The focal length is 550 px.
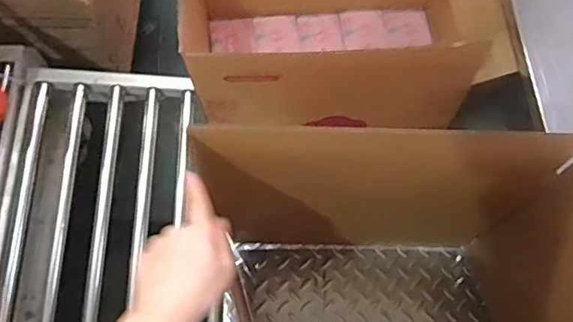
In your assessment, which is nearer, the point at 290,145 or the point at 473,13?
the point at 290,145

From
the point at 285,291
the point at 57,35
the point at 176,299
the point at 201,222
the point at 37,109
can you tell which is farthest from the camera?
the point at 57,35

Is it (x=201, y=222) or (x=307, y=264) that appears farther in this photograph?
(x=307, y=264)

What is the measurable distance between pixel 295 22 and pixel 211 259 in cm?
71.9

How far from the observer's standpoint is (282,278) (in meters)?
1.04

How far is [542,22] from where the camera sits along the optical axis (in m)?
0.98

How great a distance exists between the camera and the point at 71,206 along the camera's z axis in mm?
1089

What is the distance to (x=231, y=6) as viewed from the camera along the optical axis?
42.10 inches

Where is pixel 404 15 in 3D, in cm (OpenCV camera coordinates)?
(23.6, -28.8, 110.2)

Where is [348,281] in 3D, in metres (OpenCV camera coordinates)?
(0.118, 0.229, 1.031)

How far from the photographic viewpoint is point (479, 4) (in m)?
0.93

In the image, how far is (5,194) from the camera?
1077 mm

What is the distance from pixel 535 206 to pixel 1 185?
0.94m

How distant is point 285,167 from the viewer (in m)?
0.68

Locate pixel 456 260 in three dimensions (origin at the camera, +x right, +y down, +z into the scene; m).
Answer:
(0.330, 0.194, 1.046)

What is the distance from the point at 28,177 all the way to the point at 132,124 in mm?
234

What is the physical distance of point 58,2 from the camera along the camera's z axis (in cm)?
116.6

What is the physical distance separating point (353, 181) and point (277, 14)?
1.666ft

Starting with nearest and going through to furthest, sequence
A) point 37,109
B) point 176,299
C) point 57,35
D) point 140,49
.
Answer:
point 176,299
point 37,109
point 57,35
point 140,49

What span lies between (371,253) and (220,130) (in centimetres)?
53.4

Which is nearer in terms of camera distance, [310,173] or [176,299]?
[176,299]

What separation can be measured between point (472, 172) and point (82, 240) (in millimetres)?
748

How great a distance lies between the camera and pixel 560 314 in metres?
0.73
